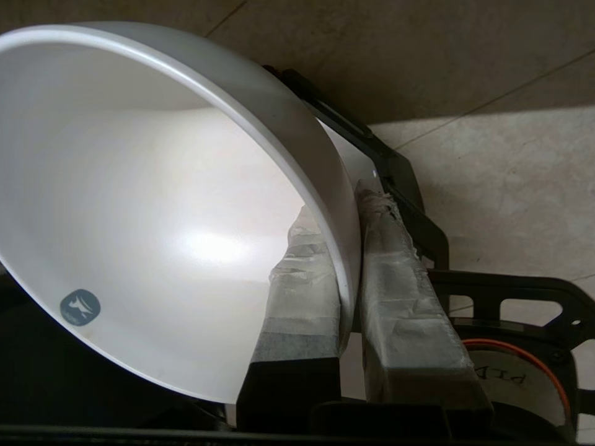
Q: Estimate depth: the surface at (389, 112). (in centimetres) Return JSON.
A: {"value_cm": 65.1}
Q: Relative to the surface at (530, 107), how far back does the surface at (464, 253) sit in centimetres? Return JSON.
A: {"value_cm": 12.7}
Q: The surface at (475, 54): less than 20 cm from camera? Return JSON.
A: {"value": false}
Q: depth from camera for the surface at (352, 111)
(in centimetres) Return JSON.
A: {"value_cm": 67.5}
Q: Length of the straight line joining the surface at (306, 47) and the surface at (336, 64) in centimetres? Return JSON.
A: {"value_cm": 5.8}
